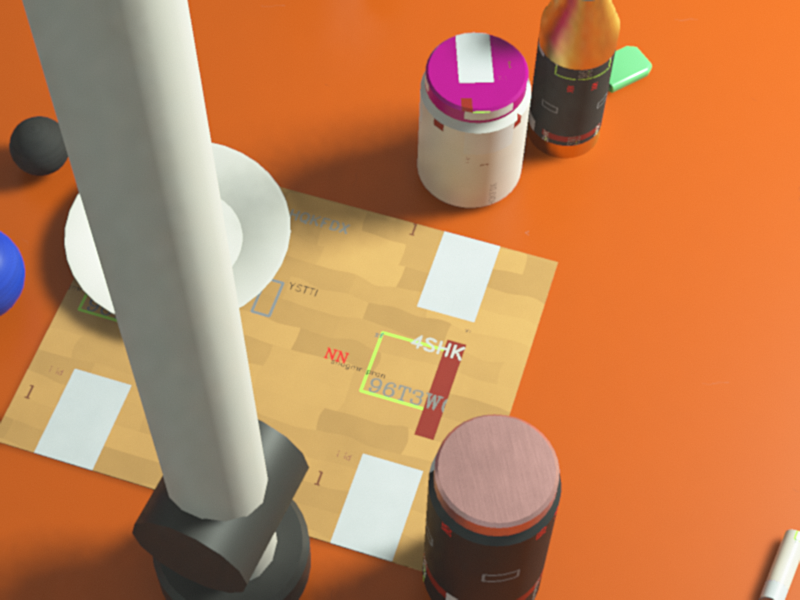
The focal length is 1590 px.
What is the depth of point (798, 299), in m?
1.105
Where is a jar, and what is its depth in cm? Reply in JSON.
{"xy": [490, 511], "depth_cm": 84.9}
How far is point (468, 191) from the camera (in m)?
1.118
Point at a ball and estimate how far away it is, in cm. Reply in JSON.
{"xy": [38, 146], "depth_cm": 111.9}
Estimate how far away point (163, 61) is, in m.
0.556
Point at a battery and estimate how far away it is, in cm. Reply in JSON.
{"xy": [783, 567], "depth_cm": 98.5}
